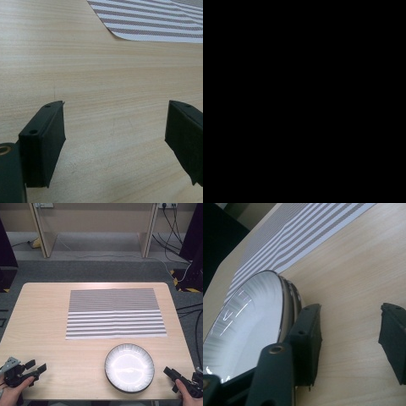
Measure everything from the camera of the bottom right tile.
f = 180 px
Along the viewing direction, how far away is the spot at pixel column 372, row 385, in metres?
approximately 0.122 m
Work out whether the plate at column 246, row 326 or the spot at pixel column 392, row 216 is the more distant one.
the plate at column 246, row 326
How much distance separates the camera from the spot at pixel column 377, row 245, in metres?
approximately 0.175 m
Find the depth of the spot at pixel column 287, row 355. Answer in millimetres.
approximately 66 mm
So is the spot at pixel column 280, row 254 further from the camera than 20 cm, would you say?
yes
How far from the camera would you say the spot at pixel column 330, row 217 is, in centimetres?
approximately 27.7 cm
